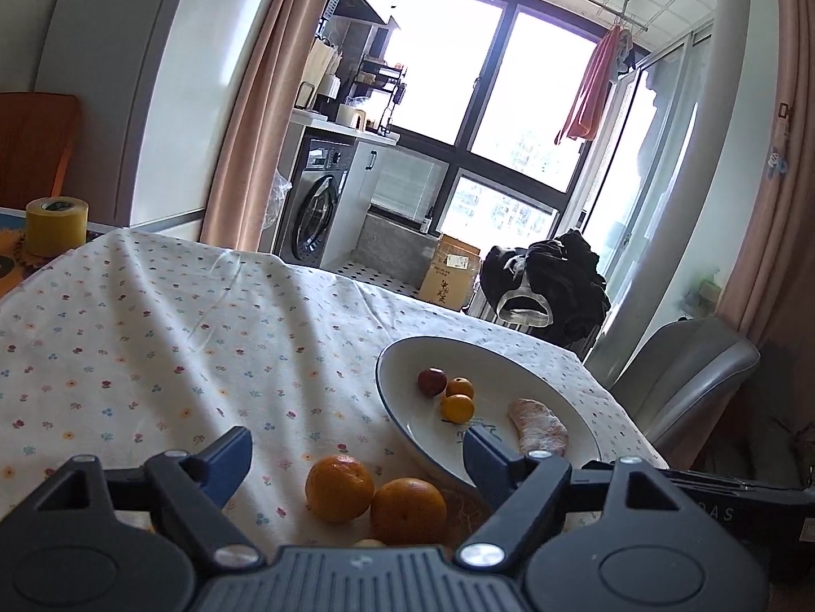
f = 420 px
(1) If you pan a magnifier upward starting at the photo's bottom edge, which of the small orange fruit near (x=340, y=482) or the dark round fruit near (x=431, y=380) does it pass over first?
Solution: the small orange fruit
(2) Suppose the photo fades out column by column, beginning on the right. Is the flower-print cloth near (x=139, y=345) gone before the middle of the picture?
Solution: no
